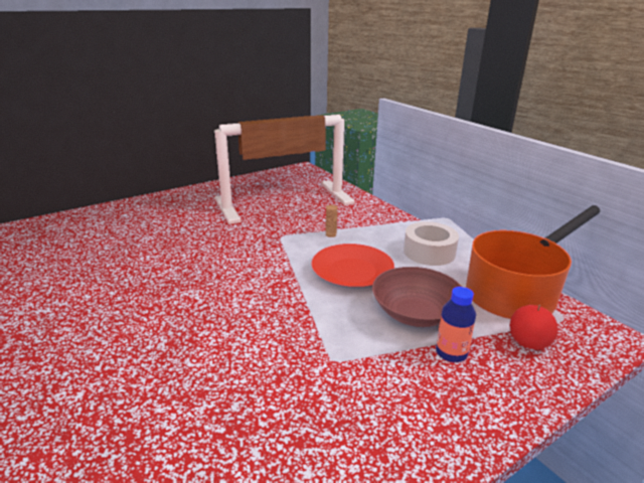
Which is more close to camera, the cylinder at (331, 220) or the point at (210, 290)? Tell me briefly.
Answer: The point at (210, 290).
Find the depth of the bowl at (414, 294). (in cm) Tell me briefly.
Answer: The depth is 89 cm.
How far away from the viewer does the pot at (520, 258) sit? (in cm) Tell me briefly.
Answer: The pot at (520, 258) sits about 95 cm away.
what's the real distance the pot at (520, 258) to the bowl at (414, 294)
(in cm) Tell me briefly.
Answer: Estimated: 24 cm.
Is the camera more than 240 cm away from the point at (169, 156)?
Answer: No
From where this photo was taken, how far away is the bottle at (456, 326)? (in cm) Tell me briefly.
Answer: 71 cm, roughly.
